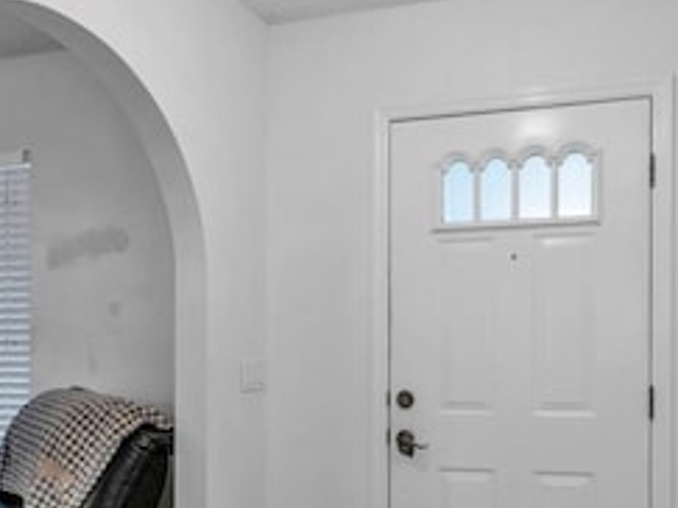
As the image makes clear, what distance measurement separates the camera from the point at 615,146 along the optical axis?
9.26ft

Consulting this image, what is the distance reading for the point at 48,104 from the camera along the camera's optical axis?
3.78 metres

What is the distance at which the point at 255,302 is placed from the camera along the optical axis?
3153mm

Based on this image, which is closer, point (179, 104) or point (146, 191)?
point (179, 104)

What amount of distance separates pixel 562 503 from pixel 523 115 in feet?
4.63

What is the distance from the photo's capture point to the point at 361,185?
10.3 ft

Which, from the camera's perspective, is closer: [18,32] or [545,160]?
[545,160]

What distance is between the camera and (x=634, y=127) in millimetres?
2808

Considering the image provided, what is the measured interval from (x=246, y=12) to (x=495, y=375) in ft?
5.49

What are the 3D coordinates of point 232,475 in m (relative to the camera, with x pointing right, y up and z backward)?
(-0.38, -0.82, -2.91)

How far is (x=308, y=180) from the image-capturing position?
3.25m

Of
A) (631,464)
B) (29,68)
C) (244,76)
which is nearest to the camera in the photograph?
(631,464)

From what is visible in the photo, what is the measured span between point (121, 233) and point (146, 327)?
426 mm

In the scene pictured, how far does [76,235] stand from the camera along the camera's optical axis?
3676 mm

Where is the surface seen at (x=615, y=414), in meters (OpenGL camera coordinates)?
(0.98, -0.57, -2.69)

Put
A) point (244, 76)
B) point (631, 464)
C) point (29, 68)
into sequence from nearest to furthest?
1. point (631, 464)
2. point (244, 76)
3. point (29, 68)

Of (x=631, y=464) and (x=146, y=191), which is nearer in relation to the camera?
(x=631, y=464)

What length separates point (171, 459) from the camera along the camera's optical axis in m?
3.03

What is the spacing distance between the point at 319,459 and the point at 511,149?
138 centimetres

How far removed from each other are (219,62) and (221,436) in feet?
4.38

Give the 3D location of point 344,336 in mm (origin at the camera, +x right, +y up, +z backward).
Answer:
(31, -329, -3101)

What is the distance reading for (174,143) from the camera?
276 cm

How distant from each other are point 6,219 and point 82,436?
1420mm
